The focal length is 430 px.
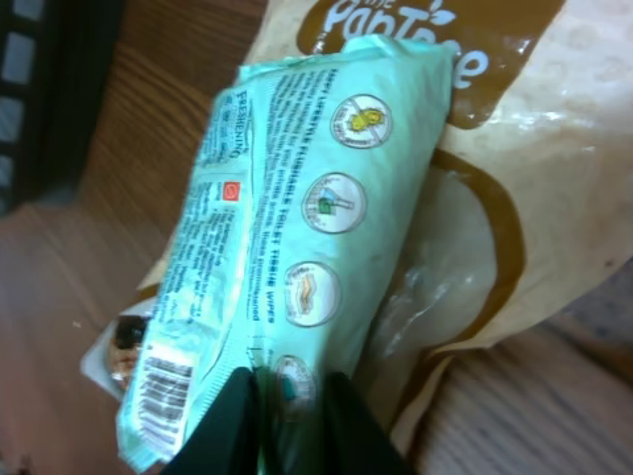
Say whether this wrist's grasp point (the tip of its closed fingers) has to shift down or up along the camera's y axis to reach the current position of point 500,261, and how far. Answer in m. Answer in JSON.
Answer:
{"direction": "up", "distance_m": 0.029}

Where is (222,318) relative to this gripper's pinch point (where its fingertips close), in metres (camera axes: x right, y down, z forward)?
(-0.020, -0.015, 0.008)

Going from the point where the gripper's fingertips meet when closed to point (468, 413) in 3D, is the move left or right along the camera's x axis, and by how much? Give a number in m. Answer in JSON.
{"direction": "right", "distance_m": 0.048}

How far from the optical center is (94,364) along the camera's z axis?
0.604 ft

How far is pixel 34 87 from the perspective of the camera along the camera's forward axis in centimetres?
24.7

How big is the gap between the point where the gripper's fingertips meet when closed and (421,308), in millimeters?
36

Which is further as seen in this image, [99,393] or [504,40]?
[99,393]

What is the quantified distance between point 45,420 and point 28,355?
2.51 inches

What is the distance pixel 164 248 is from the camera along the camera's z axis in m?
0.231

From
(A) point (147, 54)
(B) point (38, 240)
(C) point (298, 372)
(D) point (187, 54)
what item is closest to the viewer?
(C) point (298, 372)

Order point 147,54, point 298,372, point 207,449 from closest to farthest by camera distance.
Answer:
point 207,449 < point 298,372 < point 147,54

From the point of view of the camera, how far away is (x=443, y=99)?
4.08 inches

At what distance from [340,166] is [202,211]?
45 millimetres

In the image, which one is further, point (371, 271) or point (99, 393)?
point (99, 393)

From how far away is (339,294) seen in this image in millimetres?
88

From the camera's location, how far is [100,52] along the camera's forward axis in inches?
10.47

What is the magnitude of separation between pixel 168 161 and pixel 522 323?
0.192 meters

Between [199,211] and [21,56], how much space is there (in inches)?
7.90

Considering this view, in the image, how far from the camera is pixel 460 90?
0.346ft

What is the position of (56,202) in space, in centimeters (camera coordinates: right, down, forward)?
(-19.4, -2.6, 31.0)

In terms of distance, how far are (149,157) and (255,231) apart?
0.172 meters

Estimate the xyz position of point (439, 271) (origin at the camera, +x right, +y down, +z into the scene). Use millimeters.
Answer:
(30, 8, 106)

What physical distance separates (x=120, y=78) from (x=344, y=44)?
20.7 cm

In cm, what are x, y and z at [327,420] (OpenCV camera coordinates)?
(0.2, 3.1, 7.2)

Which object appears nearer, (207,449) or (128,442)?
(207,449)

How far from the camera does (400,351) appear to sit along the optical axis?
0.111 meters

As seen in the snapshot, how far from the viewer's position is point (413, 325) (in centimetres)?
10.9
